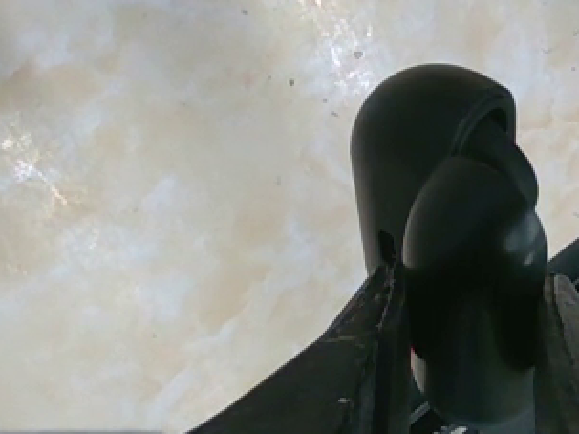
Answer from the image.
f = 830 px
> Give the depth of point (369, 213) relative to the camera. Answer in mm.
144 mm.
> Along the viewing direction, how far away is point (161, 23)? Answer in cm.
26.5 cm.
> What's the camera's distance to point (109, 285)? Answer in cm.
28.8 cm.
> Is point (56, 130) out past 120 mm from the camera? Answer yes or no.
Yes.
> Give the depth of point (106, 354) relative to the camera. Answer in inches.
11.6 in.
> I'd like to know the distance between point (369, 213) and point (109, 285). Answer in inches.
6.4 in.
